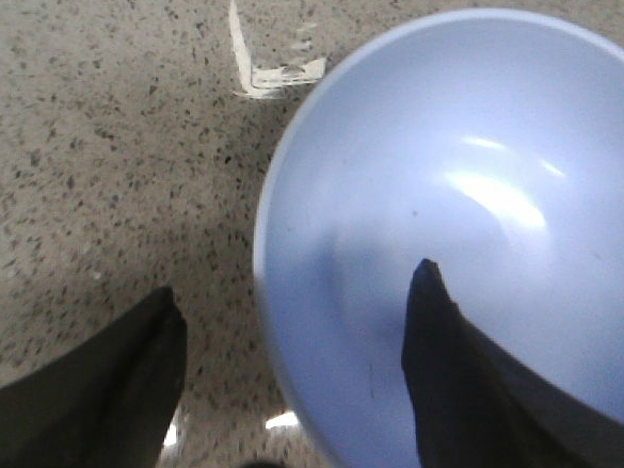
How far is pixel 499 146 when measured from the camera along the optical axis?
0.17 m

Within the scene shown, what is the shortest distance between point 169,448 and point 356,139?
112mm

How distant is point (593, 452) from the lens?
6.3 cm

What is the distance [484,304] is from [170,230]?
4.26 inches

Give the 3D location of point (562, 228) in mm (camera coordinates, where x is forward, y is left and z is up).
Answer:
(176, -83, 2)

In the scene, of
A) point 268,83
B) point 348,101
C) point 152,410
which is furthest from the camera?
point 268,83

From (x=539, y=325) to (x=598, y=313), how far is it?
18 millimetres

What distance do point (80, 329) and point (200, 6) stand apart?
116mm

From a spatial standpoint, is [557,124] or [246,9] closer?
[557,124]

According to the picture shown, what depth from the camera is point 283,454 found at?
174 millimetres

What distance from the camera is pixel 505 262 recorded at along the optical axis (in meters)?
0.18

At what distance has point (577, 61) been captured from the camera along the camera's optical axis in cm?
14.5

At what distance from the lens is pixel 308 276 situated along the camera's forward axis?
154 millimetres

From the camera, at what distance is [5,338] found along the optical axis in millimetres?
164

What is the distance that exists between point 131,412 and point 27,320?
0.10 metres

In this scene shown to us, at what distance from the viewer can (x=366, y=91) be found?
0.452 ft

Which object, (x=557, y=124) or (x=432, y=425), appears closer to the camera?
(x=432, y=425)

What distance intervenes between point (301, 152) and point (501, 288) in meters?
0.09

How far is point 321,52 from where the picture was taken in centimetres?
18.7

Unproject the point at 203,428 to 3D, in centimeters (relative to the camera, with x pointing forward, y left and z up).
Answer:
(17.1, 3.5, -6.2)

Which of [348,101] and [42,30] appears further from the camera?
[42,30]

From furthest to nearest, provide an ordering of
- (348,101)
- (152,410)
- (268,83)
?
(268,83) → (348,101) → (152,410)

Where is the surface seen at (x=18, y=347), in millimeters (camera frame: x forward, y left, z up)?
(165, 91, -35)
